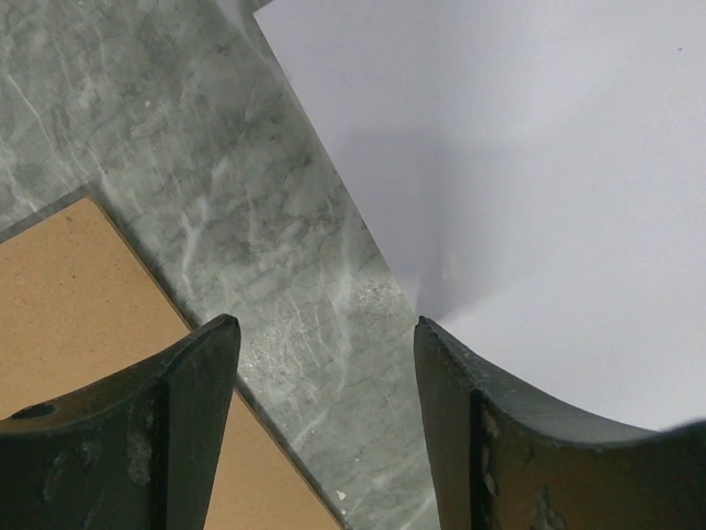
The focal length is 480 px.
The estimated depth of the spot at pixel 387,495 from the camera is 22 centimetres.
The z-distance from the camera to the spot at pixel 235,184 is 16 centimetres.
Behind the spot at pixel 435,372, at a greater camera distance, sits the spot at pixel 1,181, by 4 centimetres.
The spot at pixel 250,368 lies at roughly 18 centimetres from the camera.
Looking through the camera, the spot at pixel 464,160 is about 15 centimetres away.
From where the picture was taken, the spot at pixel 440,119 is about 15 centimetres away.
